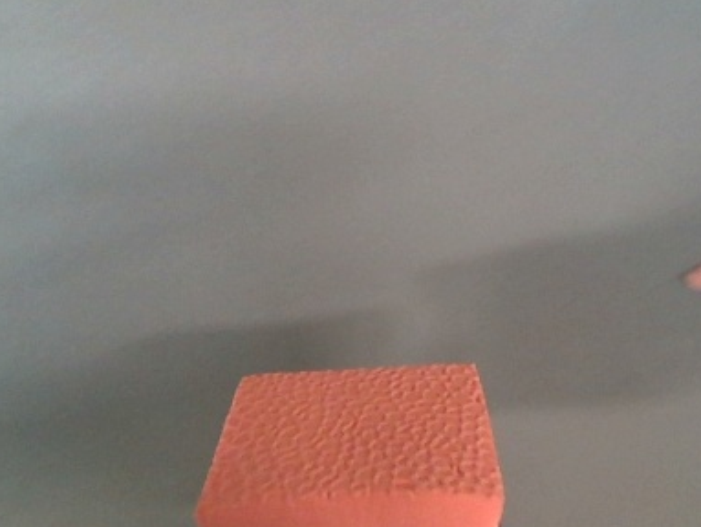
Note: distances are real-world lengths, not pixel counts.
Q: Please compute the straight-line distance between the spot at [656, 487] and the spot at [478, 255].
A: 5.1 in
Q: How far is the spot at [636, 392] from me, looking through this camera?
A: 10.8 in
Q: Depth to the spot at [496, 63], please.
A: 9.5 in
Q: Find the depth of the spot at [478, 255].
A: 10.4 in
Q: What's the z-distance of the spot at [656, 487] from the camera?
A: 11.3 in
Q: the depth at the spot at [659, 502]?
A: 11.4 in
